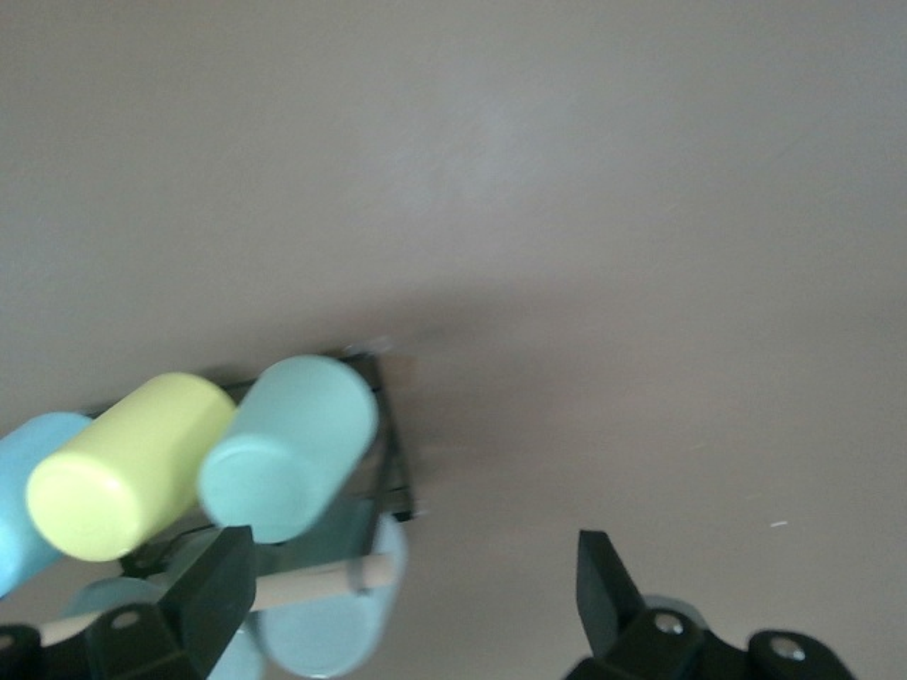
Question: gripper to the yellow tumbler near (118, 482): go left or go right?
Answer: Left

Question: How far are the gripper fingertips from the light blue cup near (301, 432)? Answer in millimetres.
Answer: 115 millimetres

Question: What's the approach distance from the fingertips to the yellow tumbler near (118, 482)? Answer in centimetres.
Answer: 7.7 centimetres

